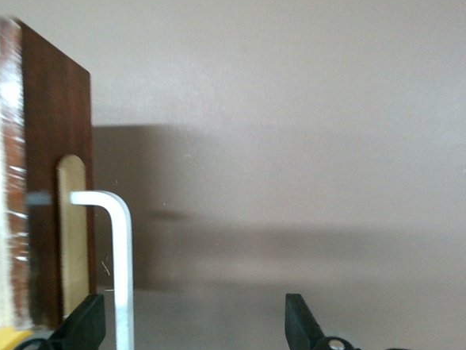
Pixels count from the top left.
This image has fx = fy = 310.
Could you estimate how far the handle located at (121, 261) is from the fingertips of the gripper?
about 1.8 inches
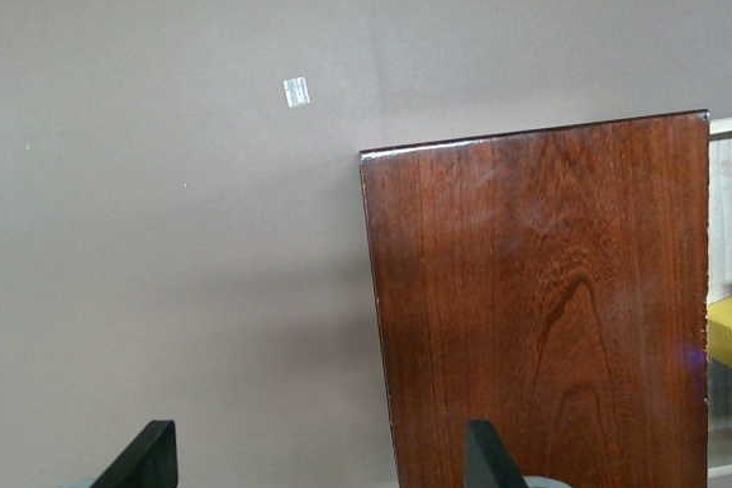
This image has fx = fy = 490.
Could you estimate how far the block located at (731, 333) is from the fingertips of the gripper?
about 17.2 inches
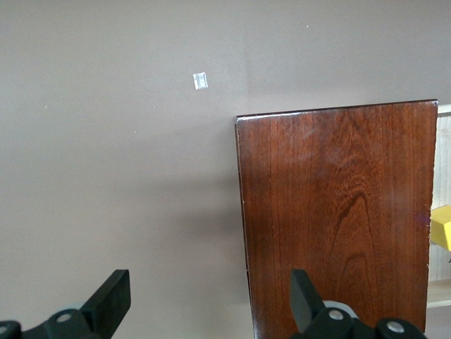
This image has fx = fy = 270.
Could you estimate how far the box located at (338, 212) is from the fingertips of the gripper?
about 10.2 inches
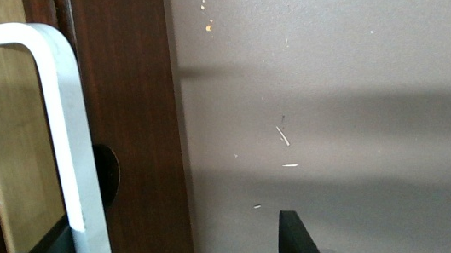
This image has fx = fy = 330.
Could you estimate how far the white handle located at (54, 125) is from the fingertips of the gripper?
about 3.1 inches
